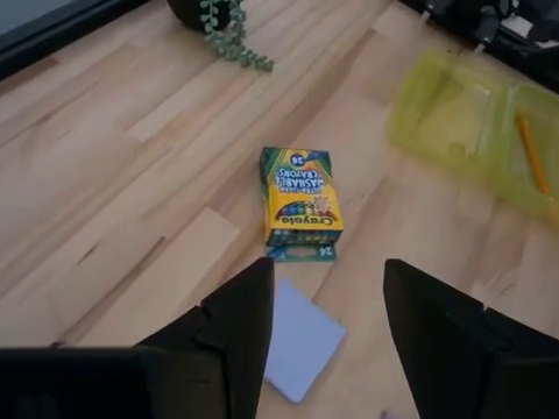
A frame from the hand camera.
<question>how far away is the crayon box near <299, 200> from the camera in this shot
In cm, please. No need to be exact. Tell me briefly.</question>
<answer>The camera is separated from the crayon box near <299, 200> by 38 centimeters.</answer>
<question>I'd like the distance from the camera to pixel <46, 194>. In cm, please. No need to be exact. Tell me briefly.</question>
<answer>From the viewpoint of this photo, pixel <46, 194> is 35 centimeters away.</answer>
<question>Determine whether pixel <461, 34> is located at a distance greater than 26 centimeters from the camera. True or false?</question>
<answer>True</answer>
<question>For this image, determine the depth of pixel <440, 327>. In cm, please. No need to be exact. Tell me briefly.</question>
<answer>Along the camera's viewing axis, pixel <440, 327> is 7 centimeters out.</answer>
